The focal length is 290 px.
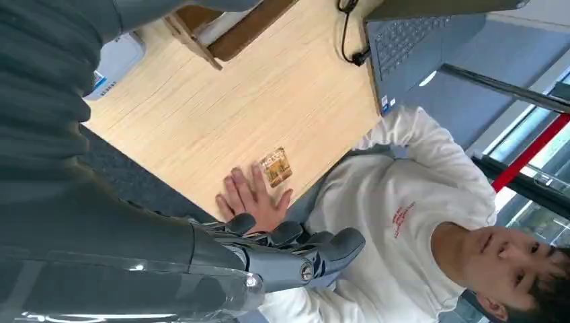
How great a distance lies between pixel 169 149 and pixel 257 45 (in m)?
0.198

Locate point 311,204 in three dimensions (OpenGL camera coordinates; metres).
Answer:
(0.078, -0.122, -0.873)

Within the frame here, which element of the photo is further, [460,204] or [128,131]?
[460,204]

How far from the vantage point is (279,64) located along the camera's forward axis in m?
0.459

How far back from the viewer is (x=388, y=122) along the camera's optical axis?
728 mm

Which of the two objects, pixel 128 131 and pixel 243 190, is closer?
pixel 128 131

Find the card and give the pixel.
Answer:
(275,167)

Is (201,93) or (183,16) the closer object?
(183,16)

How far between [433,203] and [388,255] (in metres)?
0.155

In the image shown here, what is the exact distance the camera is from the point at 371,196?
727 mm

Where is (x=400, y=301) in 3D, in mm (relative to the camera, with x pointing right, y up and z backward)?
(243, -292, -613)

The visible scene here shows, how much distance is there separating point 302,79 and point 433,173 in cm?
41.8

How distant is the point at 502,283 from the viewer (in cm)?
47.9

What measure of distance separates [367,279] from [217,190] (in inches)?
15.57

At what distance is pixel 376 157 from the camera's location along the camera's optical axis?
0.798m

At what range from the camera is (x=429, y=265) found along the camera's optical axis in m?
0.602

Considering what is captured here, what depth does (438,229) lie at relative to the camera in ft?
2.009

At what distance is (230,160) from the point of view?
0.504m
